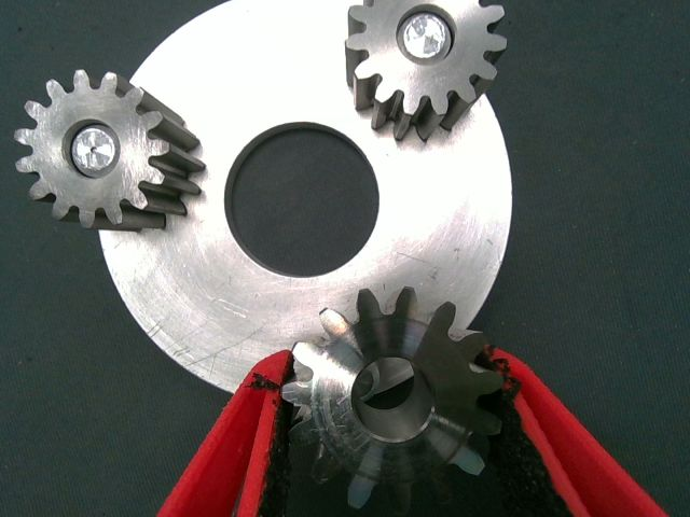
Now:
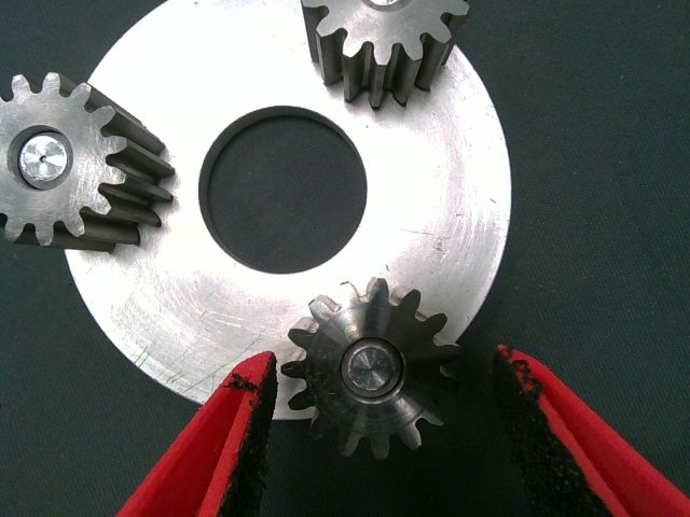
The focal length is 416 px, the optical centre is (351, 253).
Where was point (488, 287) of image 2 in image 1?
[472, 318]
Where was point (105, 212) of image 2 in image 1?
[141, 207]
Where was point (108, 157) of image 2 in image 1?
[150, 158]
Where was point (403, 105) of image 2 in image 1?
[424, 140]
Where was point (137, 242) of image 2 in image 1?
[163, 227]
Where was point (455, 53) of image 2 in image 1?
[481, 99]
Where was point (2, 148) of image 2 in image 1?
[59, 135]
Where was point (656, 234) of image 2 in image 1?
[637, 294]
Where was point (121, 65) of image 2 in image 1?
[170, 61]
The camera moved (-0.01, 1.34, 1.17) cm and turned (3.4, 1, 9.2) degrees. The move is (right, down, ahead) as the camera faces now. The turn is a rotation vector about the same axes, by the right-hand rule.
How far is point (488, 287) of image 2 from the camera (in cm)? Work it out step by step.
Same point in image 1: (472, 318)
Lens distortion: small
With the camera's turn undone = (472, 318) rotated by (-3.4, -1, -9.2) degrees = (476, 323)
Parallax in y = 323 - 287 = 36 px
Pixels from centre = 323 - 253 = 70 px
Depth = (focal length * move down - pixels from centre * move ahead) / parallax = (416 * 1.34 - 70 * 1.17) / 36 = (557.44 - 81.9) / 36 = 475.54 / 36 = 13.2 cm
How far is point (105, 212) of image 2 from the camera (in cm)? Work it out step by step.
Same point in image 1: (141, 207)
Lens distortion: small
With the camera's turn undone = (141, 207) rotated by (-3.4, -1, -9.2) degrees = (130, 266)
Parallax in y = 266 - 212 = 54 px
Pixels from centre = 266 - 253 = 13 px
Depth = (focal length * move down - pixels from centre * move ahead) / parallax = (416 * 1.34 - 13 * 1.17) / 54 = (557.44 - 15.21) / 54 = 542.23 / 54 = 10.0 cm
